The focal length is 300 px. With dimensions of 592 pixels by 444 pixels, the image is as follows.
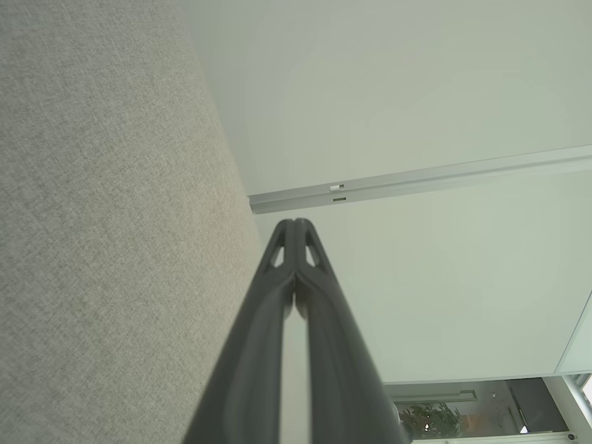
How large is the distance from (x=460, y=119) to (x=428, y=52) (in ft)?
0.47

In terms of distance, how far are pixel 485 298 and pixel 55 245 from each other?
0.96 m

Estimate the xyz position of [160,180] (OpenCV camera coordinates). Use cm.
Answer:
(-10.0, -3.1, 21.9)

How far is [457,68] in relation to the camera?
1.728 ft

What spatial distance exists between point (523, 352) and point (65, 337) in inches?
48.66

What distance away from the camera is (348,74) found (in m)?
0.55

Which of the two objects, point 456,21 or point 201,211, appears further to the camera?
point 456,21

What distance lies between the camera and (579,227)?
695 mm

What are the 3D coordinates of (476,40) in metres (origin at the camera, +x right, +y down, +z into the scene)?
(0.304, -0.306, 0.498)

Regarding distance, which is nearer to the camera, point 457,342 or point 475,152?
point 475,152

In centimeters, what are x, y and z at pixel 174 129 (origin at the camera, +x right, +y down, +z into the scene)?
(-10.2, -7.7, 24.8)

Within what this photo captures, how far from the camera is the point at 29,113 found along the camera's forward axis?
0.422 ft

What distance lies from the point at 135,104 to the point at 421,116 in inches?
20.90

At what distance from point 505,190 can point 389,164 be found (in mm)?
259

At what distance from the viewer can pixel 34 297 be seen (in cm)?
12.5

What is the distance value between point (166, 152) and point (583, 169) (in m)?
0.79

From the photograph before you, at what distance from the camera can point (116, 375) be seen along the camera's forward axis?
0.534 feet

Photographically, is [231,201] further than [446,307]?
No

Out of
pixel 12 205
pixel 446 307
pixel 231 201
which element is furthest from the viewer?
pixel 446 307

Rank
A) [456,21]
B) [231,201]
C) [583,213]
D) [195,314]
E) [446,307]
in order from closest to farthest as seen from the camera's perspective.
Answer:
1. [195,314]
2. [231,201]
3. [456,21]
4. [583,213]
5. [446,307]

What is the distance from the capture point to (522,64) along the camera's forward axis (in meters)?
0.51

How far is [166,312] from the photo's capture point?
20.8cm

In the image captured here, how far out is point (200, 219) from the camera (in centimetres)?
27.1
